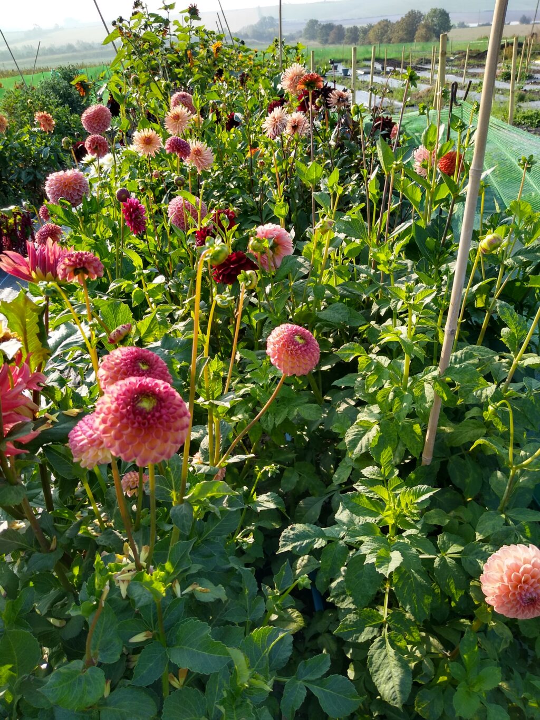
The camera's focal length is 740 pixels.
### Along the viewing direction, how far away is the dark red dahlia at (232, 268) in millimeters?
Around 1253 millimeters

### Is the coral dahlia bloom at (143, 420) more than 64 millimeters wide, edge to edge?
Yes

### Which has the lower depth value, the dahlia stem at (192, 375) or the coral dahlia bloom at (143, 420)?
The coral dahlia bloom

